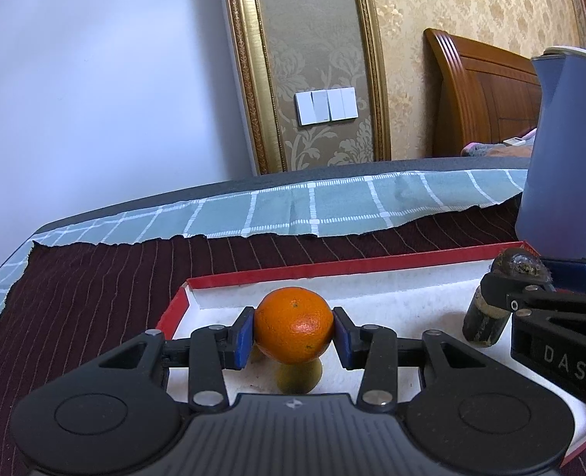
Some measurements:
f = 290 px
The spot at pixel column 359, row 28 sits 0.64 m from the camera.
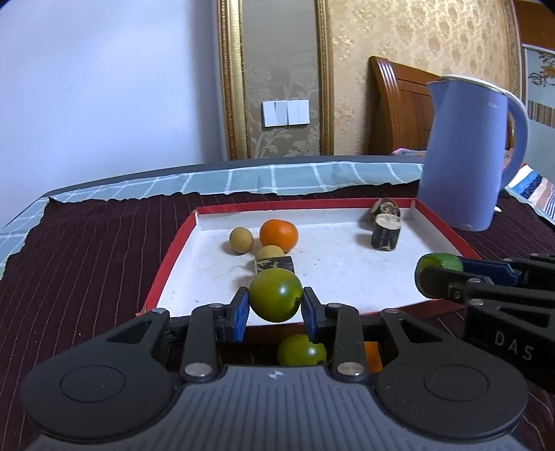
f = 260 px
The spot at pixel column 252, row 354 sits 0.19 m from the camera.
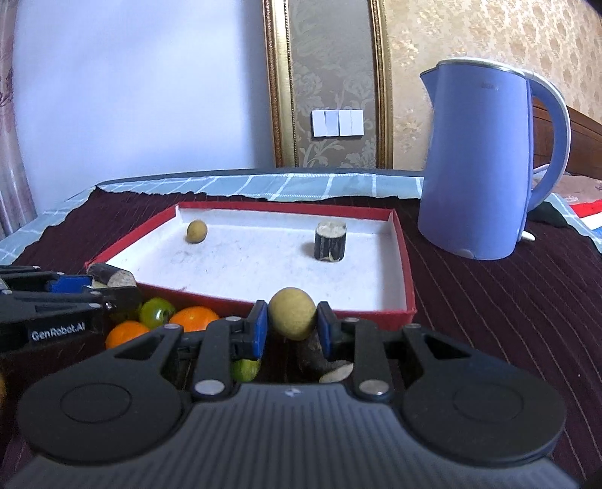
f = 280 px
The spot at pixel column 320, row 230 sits 0.30 m from the camera.
